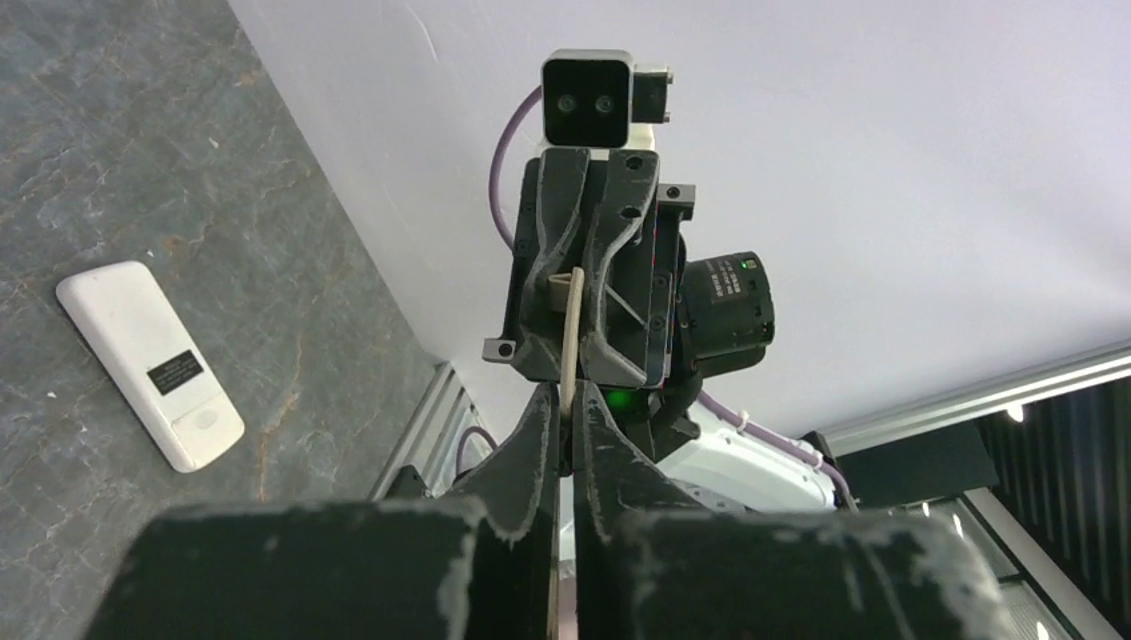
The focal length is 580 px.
How far is the remote at (111, 299) from me, looking through this camera (centimeters)? Answer in a sentence.
Answer: That's 33.5 cm.
